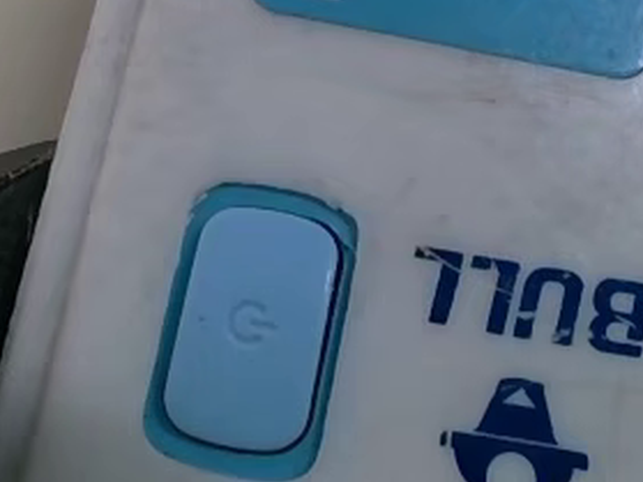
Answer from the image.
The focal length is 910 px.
With image x growing to the right, if the target is the pale blue switch at (261, 277) and the gripper is at the power strip at (390, 312), is the error (target x minus gripper x) positive or negative?
A: negative B: positive

A: negative

If a scanner swept across the photo starting from its left edge, which would it reach first, the pale blue switch at (261, 277) or the power strip at (390, 312)?
A: the pale blue switch B: the power strip

A: the pale blue switch

